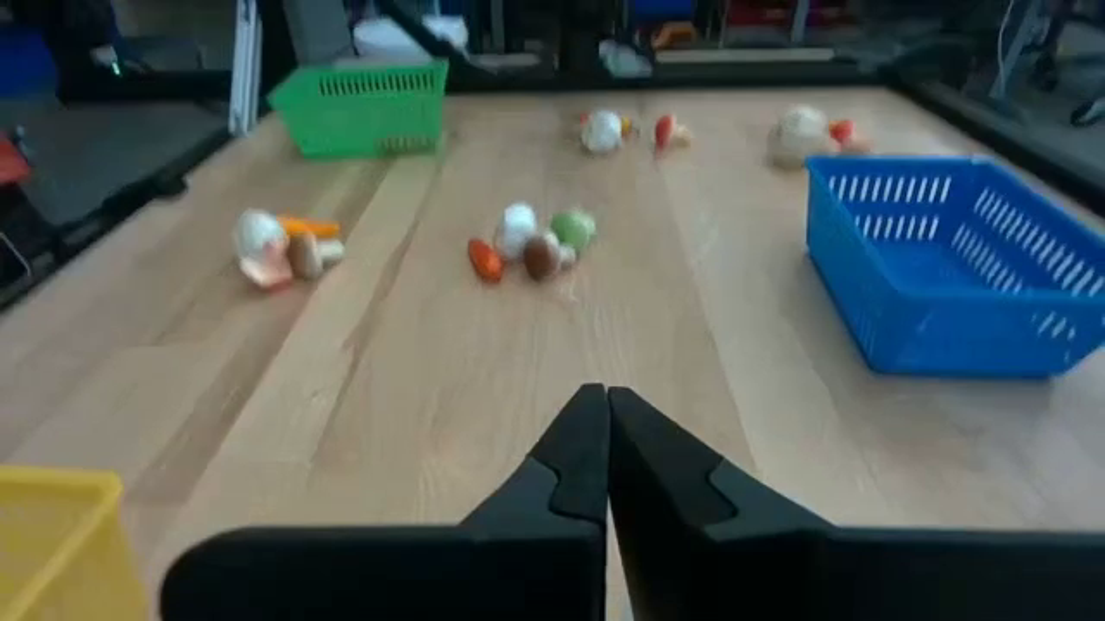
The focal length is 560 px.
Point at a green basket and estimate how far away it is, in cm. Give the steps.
Position in the image: (363, 111)
Edges: (283, 115), (443, 106)
Size in the image = √((443 − 283)² + (115 − 106)²) = 160 px
Real size ≈ 14.0 cm
Distance = focal length × real size ÷ size in the image = 560 × 14.0 ÷ 160 = 49.0 cm
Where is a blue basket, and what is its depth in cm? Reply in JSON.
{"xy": [960, 268], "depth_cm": 34.1}
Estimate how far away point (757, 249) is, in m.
0.373
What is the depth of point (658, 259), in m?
0.366
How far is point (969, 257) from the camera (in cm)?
33.7
